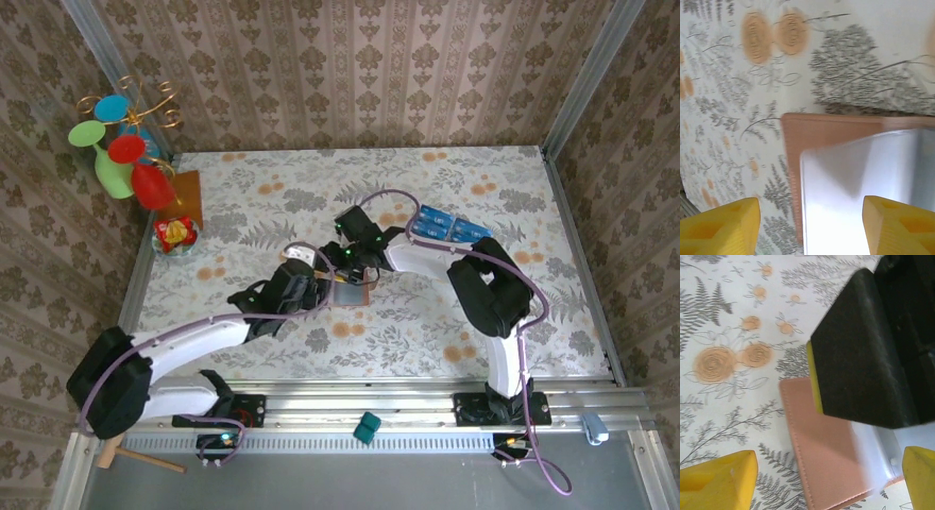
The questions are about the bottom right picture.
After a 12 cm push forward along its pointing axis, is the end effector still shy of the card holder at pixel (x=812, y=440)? no
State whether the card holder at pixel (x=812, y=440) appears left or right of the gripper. left
